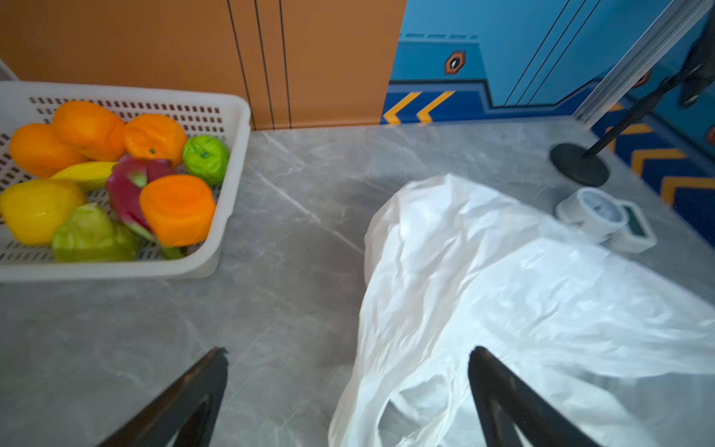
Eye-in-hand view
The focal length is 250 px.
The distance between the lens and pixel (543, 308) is 8.8 in.
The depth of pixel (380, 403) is 7.4 in.
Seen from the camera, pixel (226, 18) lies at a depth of 14.7 in.
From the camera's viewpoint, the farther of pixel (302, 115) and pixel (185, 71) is pixel (302, 115).
